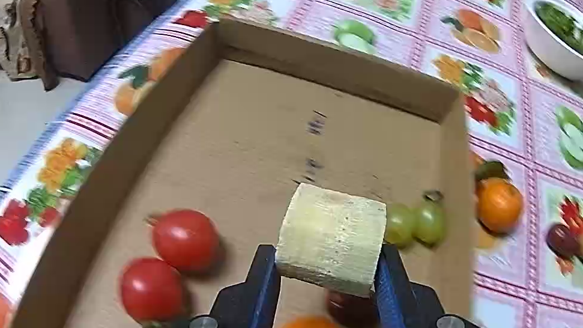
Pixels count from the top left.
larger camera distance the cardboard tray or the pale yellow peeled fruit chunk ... cardboard tray
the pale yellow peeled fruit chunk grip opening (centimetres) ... 3.1
